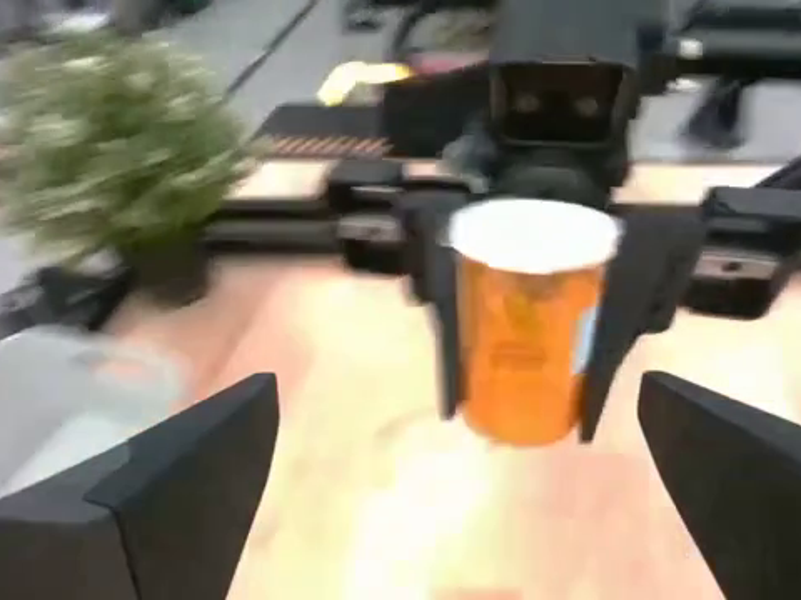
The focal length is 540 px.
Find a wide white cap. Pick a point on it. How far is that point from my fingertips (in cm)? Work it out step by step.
Where the fingertips would meet: at (463, 399), depth ≈ 11.0 cm
Wide white cap: at (518, 234), depth ≈ 14.1 cm
Forward = object depth − fingertip depth = 14.1 − 11.0 = 3.1 cm
Right of the fingertips ≈ 1.7 cm
Down from the fingertips ≈ -3.8 cm
Total distance = √(forward² + right² + down²) = √(3.1² + 1.7² + (-3.8)²) = 5.2 cm
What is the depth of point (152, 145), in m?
0.344
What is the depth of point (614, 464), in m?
0.339
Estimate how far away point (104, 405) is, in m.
0.372
